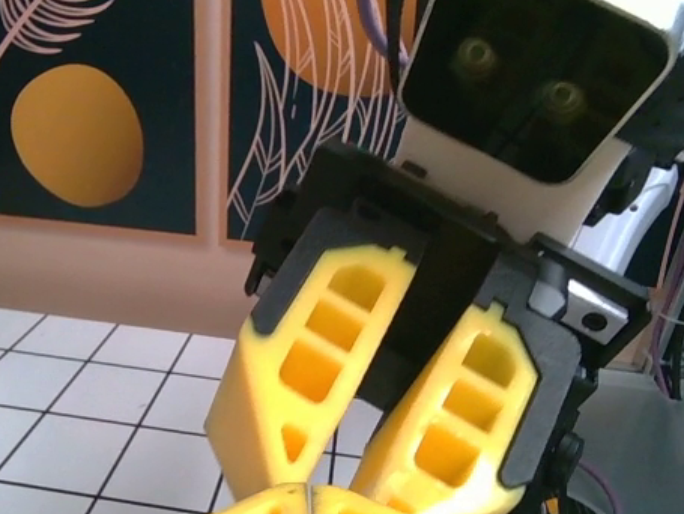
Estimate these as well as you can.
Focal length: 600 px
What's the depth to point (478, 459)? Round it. 11 centimetres
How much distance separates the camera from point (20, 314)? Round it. 76 centimetres
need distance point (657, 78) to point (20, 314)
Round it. 82 centimetres
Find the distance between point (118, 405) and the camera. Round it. 61 centimetres
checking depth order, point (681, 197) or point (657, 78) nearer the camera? Point (657, 78)
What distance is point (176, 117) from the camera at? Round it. 73 centimetres
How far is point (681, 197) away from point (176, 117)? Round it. 61 centimetres
